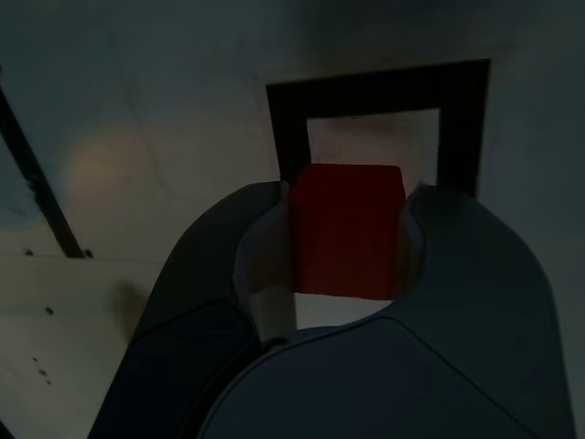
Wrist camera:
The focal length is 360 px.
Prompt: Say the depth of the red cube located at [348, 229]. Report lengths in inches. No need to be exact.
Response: 4

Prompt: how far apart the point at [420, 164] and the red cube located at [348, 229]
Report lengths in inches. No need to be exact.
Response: 3

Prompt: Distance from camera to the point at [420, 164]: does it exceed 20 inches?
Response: no

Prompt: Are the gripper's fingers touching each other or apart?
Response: The fingers are apart, with a block between them.

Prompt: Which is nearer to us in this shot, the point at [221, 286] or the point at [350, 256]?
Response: point at [221, 286]

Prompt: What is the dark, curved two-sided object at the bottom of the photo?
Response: It is a robot gripper with two fingers.

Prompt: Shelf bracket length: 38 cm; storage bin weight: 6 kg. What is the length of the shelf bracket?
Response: 38 cm

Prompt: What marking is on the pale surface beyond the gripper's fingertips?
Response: A black square outline

